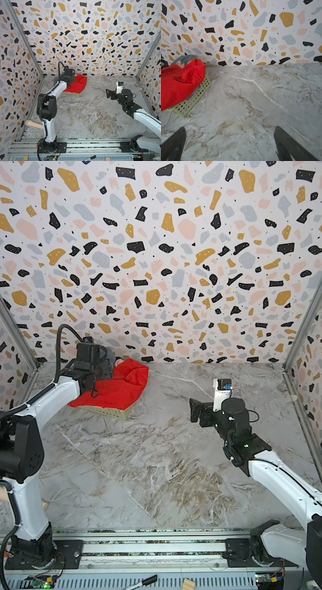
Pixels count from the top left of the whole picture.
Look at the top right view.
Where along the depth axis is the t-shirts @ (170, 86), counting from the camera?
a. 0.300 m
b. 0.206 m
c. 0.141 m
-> a
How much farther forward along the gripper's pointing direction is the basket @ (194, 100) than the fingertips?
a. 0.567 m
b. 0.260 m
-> b
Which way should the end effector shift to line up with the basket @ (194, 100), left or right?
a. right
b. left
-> b
